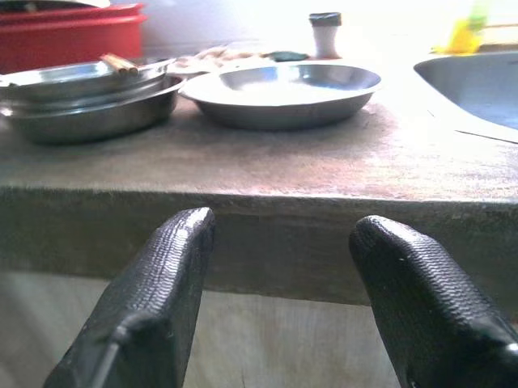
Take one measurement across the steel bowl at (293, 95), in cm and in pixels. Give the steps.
True span ≈ 14.2 cm
Opposite edges: (198, 106), (378, 86)
Span in the image = √((378 − 198)² + (106 − 86)²) = 181 px
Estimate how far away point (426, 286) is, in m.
0.065
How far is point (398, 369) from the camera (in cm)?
7.4
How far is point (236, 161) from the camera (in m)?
0.221
